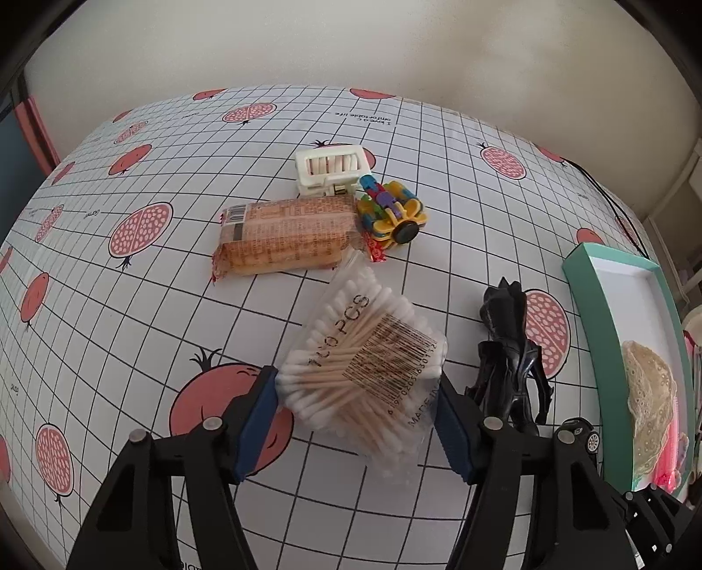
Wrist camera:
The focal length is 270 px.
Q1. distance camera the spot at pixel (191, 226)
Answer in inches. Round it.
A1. 7

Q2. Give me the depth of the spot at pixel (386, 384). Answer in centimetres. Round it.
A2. 10

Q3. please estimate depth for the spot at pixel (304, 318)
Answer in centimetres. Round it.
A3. 15

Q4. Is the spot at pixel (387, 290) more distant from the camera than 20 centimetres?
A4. no

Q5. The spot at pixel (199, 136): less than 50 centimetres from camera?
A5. yes

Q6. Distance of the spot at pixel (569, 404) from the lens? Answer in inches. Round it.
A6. 5

